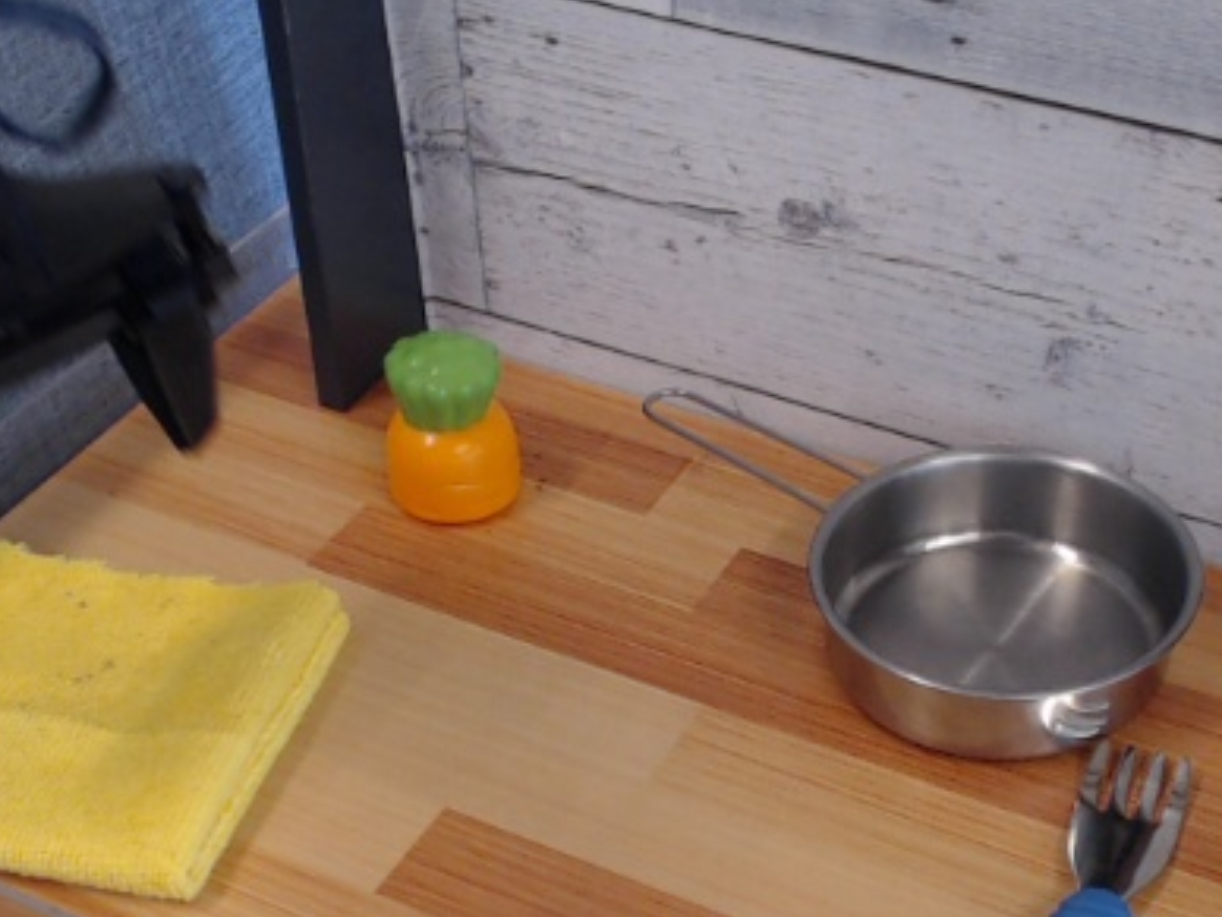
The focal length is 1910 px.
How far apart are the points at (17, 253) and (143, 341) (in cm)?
4.1
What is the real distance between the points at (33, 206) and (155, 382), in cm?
4.8
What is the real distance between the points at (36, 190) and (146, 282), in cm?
2.7
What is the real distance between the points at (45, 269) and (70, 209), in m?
0.020
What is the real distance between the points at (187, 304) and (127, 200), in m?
0.024
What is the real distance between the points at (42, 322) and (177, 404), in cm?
3.6
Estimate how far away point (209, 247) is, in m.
0.413
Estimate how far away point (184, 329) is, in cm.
41.1
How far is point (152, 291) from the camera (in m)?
0.403
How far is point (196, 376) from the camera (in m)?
0.426
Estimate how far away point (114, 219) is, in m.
0.392
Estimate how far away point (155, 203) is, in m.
0.394
